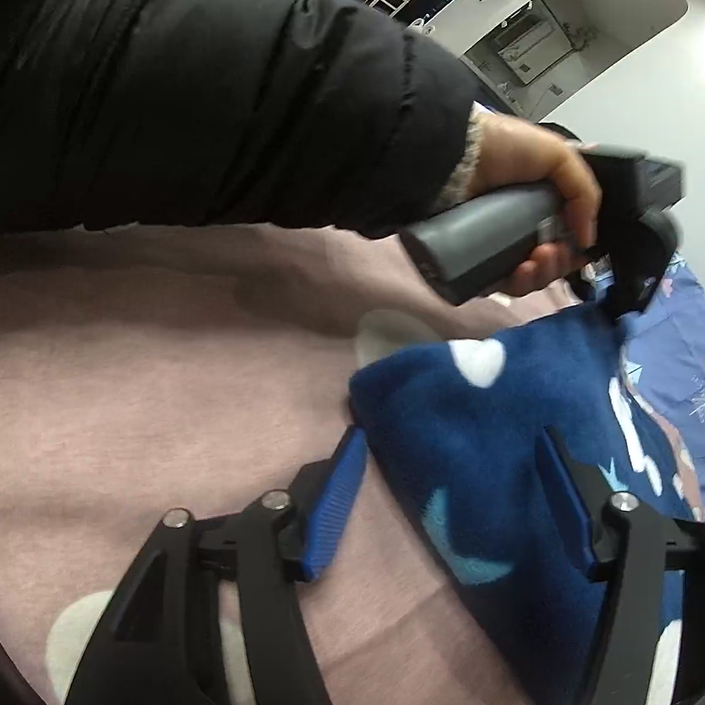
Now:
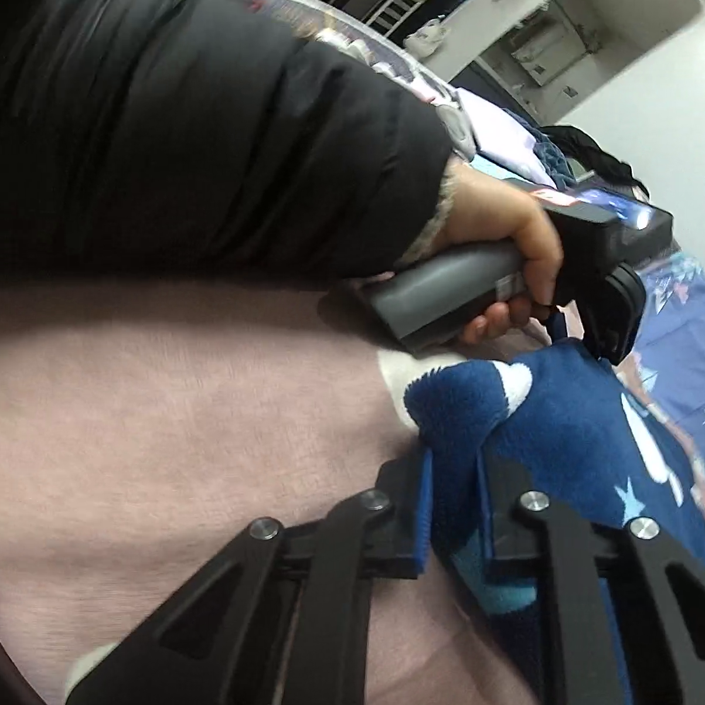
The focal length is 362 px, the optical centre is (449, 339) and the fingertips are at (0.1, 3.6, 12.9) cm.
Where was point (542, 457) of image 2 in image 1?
[528, 432]
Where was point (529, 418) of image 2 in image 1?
[514, 391]
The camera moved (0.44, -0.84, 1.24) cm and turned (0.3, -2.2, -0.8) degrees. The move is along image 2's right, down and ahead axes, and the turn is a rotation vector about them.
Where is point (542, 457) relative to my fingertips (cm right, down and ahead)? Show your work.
In image 1: (528, 432)
Lens distortion: too large to triangulate
Estimated depth ≈ 12.0 cm
Right of the camera ≈ 3.3 cm
Down from the camera ≈ 4.2 cm
Offset = (right, down, depth) - fingertips = (3.3, 4.2, 12.0) - (0.1, 3.6, 12.9) = (3.2, 0.6, -0.9) cm
Is that point where the fingertips would close? maybe
